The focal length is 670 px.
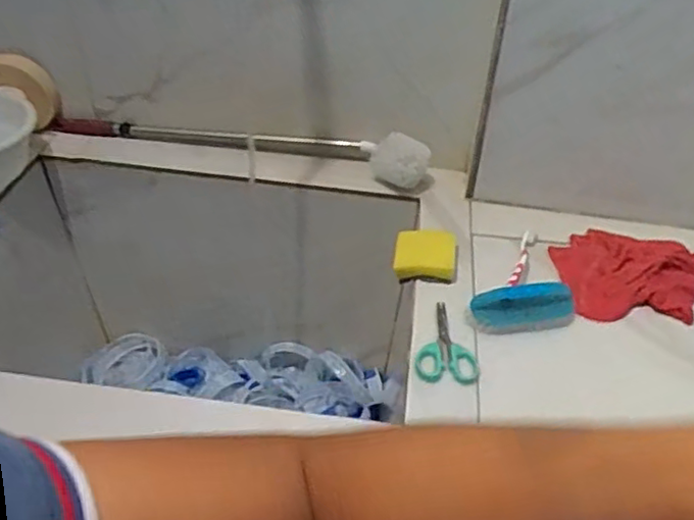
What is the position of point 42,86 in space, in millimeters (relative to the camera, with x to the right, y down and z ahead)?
(-459, -262, 1002)

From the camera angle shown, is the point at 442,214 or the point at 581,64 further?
the point at 442,214

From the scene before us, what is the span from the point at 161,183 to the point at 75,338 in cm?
37.5

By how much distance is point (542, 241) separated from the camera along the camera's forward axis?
0.89 metres

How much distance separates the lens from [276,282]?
111.6 centimetres

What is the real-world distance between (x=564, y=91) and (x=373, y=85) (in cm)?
28.7

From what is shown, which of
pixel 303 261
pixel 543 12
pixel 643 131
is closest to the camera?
pixel 543 12

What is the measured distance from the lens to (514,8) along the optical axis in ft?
2.50

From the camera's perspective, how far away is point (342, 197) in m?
0.97

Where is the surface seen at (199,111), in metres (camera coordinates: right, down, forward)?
(-0.225, -0.226, 1.015)

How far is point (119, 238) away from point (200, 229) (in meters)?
0.14

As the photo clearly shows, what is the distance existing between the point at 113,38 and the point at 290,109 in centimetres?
28.6

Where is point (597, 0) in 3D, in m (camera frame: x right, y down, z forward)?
(0.280, -0.291, 0.744)

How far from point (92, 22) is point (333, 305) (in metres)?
0.57

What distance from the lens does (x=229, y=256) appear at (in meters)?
1.09

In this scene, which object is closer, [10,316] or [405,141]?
[405,141]

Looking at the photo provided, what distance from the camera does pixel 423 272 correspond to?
81.1cm

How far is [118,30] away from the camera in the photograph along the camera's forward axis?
99.0cm

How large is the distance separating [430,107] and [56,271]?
0.68 meters

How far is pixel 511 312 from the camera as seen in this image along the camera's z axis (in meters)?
0.76

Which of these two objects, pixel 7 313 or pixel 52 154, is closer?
pixel 52 154

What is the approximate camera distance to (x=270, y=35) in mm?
962

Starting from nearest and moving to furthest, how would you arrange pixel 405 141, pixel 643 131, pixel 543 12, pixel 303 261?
1. pixel 543 12
2. pixel 643 131
3. pixel 405 141
4. pixel 303 261
